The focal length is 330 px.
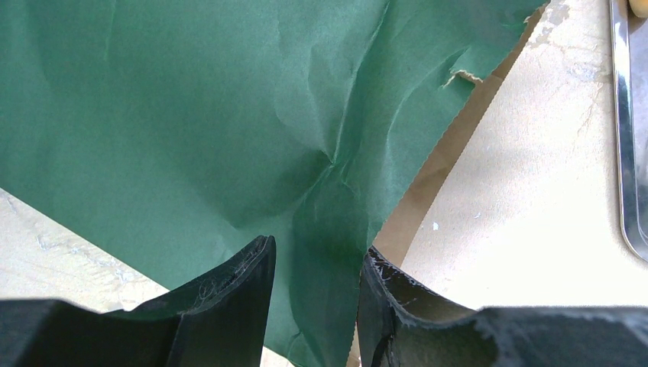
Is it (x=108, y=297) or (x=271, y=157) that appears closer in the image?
(x=271, y=157)

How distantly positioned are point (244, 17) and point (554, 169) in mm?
269

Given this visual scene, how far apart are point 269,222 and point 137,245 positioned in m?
0.096

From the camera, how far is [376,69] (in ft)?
0.469

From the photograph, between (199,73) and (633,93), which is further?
(633,93)

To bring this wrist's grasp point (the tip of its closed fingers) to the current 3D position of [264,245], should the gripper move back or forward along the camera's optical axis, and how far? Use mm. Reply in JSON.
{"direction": "back", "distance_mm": 21}

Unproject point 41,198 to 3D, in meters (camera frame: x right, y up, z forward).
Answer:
(-0.187, -0.007, 0.212)

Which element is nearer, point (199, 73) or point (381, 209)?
point (381, 209)

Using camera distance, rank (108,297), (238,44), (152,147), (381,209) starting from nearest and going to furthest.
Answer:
(381,209) < (238,44) < (152,147) < (108,297)

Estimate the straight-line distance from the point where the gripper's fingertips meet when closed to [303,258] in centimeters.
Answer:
2.6

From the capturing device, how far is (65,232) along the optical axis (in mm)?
317

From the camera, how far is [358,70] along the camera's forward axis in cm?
14.9

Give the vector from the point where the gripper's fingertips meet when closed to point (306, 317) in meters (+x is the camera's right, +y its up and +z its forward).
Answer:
(-0.004, -0.045, 0.024)

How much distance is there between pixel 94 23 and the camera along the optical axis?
181mm

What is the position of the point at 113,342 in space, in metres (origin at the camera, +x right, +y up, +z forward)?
(-0.028, -0.020, 0.042)

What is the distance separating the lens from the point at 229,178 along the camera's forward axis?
0.605 feet

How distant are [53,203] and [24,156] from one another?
0.112 feet

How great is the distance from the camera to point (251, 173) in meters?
0.180

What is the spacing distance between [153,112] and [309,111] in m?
0.094

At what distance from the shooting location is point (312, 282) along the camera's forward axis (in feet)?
0.545

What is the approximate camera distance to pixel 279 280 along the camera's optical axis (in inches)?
7.24

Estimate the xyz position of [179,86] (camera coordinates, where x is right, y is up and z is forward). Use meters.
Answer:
(-0.082, 0.055, 0.179)

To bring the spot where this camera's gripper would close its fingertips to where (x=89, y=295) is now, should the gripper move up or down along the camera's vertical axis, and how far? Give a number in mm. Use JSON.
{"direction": "down", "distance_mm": 80}

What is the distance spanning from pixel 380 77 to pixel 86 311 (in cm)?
13.1

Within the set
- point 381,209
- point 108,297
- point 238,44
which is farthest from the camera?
point 108,297

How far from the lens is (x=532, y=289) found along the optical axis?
0.275 m

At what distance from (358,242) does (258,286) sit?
4.9cm
